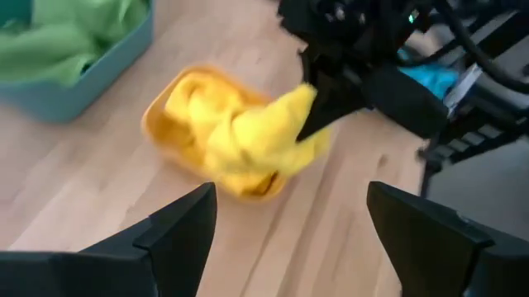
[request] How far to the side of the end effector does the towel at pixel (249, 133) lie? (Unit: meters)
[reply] The lateral offset of the towel at pixel (249, 133) from the gripper fingertips is 0.026 meters left.
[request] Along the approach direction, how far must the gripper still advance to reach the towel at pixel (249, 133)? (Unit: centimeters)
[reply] The axial distance from the jaws to the towel at pixel (249, 133) is 13.3 centimeters.
